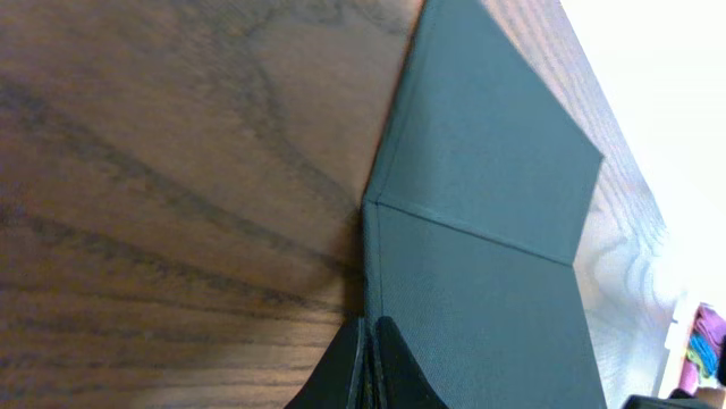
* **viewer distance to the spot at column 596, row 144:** 9.8 inches
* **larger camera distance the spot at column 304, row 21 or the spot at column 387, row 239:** The spot at column 387, row 239
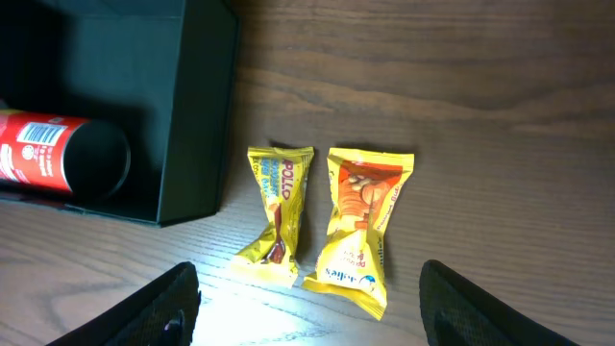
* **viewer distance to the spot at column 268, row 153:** 10.1 inches
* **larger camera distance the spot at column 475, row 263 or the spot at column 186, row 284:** The spot at column 475, row 263
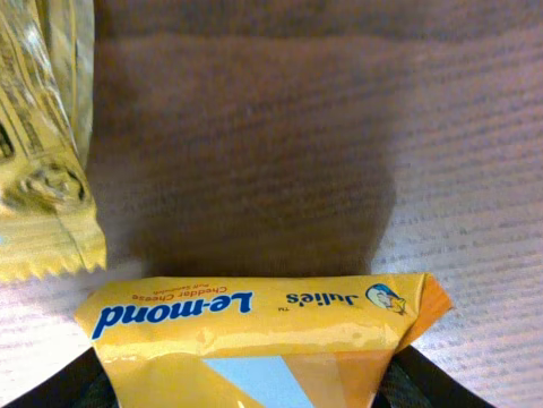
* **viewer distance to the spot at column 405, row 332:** 2.8 inches
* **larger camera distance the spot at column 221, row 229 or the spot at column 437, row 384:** The spot at column 221, row 229
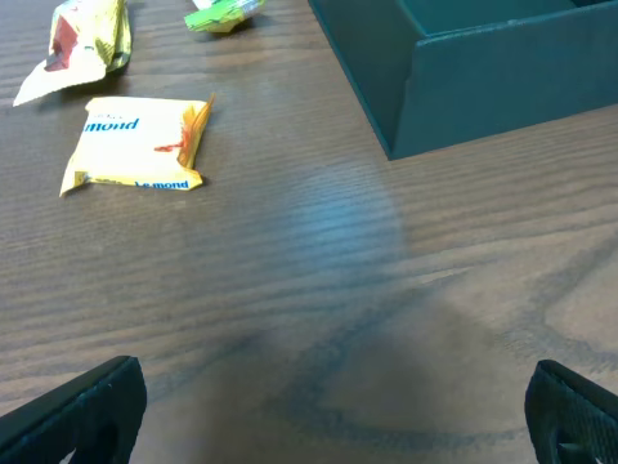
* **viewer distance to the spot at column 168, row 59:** 11.6 inches
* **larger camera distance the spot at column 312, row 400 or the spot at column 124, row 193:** The spot at column 124, row 193
